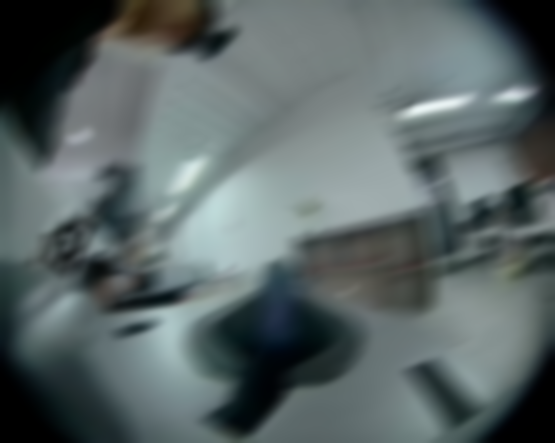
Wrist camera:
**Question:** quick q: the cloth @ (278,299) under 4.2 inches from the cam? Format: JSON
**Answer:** {"value": true}

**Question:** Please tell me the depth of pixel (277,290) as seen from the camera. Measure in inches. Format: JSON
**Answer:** {"value_in": 3.5}

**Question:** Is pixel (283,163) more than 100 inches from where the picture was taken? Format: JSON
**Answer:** {"value": false}

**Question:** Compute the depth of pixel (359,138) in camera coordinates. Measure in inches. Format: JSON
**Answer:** {"value_in": 32.7}

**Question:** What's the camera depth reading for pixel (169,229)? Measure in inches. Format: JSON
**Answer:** {"value_in": 171.1}

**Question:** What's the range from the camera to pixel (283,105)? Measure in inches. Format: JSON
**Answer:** {"value_in": 50.7}

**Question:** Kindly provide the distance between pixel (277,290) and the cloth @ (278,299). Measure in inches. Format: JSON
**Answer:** {"value_in": 0.3}

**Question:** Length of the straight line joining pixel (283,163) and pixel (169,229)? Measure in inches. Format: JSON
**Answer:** {"value_in": 213.7}

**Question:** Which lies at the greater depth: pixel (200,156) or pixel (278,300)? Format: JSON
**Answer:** {"value": "pixel (200,156)"}

